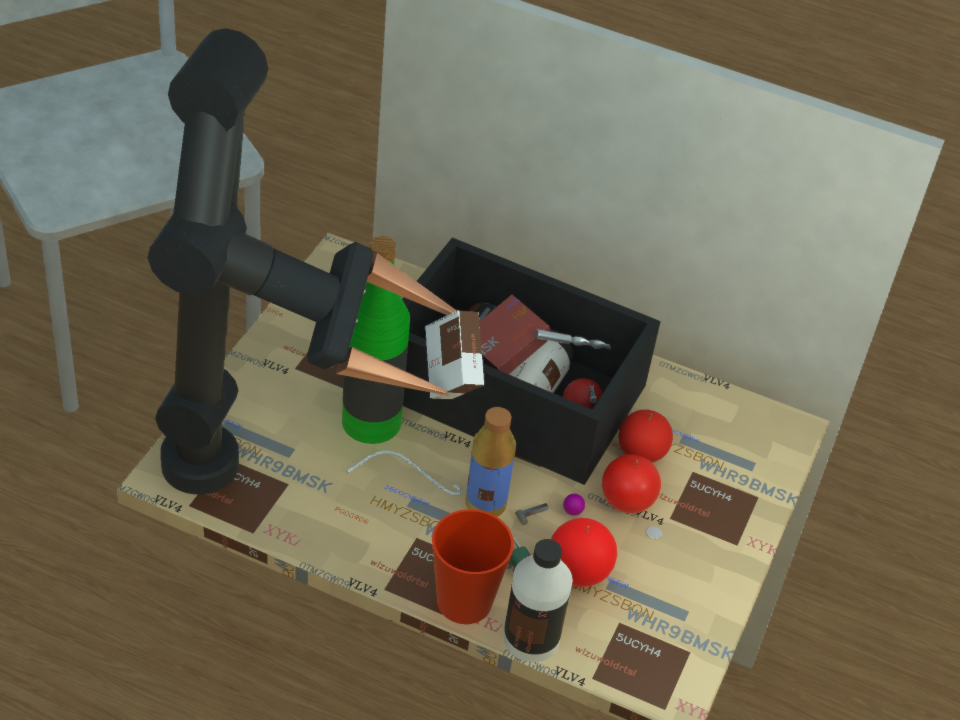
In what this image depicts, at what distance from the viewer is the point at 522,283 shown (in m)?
2.161

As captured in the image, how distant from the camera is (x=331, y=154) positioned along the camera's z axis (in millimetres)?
3747

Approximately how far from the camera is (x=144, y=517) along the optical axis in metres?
2.978

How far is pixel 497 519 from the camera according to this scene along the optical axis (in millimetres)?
1866

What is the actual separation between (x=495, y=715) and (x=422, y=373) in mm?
898

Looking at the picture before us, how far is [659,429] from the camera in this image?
2059 mm

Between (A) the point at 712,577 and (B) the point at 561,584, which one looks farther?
(A) the point at 712,577

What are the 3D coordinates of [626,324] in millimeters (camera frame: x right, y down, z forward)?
(188, -46, 2122)

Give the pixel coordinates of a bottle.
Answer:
[385,342]

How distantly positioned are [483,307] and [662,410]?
10.65 inches

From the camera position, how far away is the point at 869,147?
6.875ft

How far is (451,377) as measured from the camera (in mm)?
1740

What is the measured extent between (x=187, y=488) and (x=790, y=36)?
2721 millimetres

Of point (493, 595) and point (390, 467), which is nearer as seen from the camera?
point (493, 595)

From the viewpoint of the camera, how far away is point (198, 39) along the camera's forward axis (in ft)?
13.154

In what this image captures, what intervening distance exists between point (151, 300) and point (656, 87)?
151.4 cm

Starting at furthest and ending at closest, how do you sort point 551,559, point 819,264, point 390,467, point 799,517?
1. point 799,517
2. point 819,264
3. point 390,467
4. point 551,559

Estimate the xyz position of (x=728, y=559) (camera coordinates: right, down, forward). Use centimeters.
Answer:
(30.1, 24.1, 200.1)
